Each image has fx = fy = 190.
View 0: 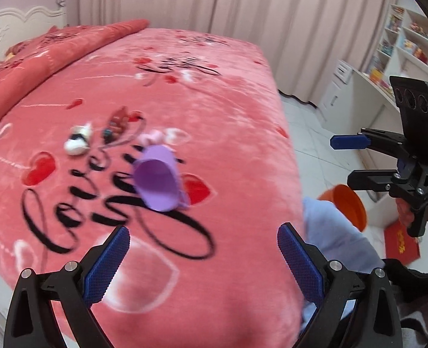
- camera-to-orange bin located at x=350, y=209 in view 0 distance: 62 cm
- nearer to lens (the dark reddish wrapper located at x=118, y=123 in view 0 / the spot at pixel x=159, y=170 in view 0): the spot at pixel x=159, y=170 in view 0
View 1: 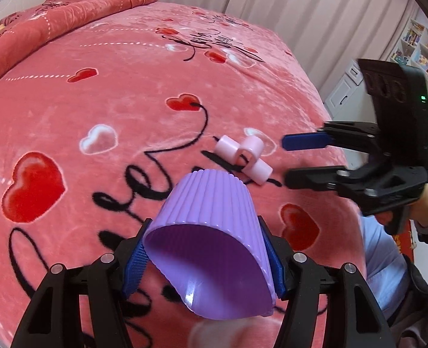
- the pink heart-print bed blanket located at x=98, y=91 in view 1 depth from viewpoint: 22 cm
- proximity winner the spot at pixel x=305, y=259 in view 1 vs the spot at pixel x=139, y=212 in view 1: the spot at pixel x=305, y=259 in view 1
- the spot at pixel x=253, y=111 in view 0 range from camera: 46 cm
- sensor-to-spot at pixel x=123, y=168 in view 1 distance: 17 cm
